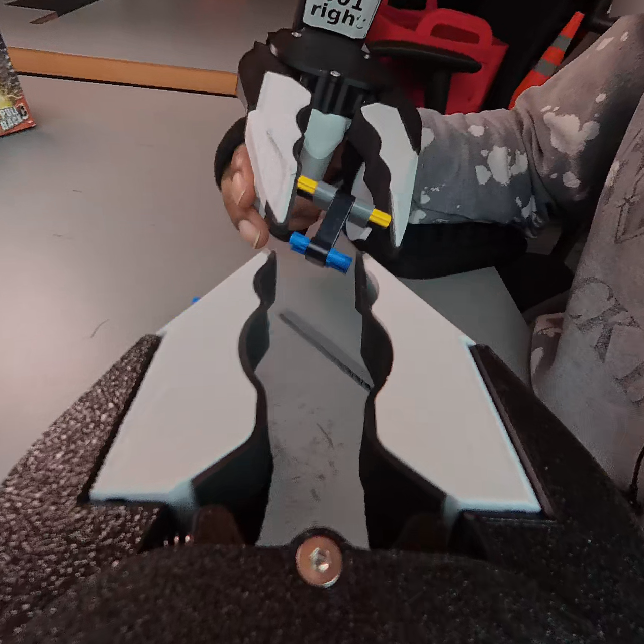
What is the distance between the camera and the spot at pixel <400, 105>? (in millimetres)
Maybe 221 mm.

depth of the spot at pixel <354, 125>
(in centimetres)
It's roughly 21 cm from the lens.

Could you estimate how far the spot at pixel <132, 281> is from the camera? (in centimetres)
Depth: 31 cm.

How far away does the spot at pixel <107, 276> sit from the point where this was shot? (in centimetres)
The depth is 31 cm.

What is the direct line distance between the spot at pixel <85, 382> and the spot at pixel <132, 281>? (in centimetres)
That's roughly 9 cm.

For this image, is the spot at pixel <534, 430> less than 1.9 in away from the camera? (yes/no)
No.

